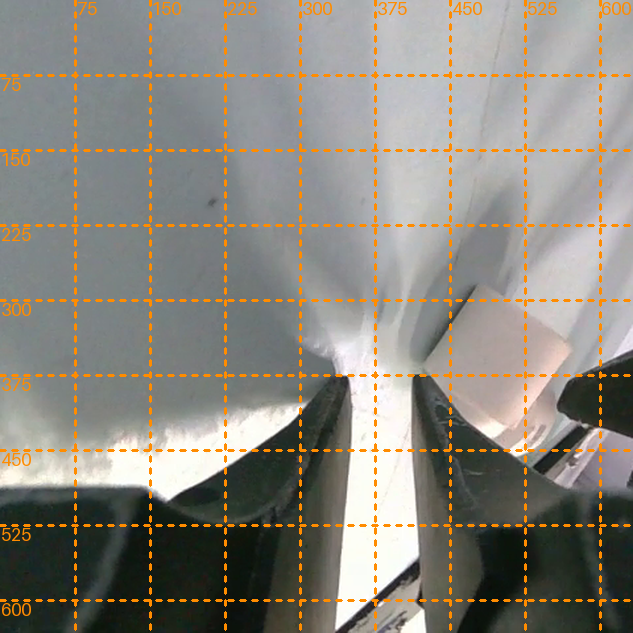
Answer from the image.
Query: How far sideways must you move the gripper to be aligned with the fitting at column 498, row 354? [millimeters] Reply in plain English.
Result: That's 36 mm right.
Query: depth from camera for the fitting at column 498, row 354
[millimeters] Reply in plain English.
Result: Somewhere near 164 mm.
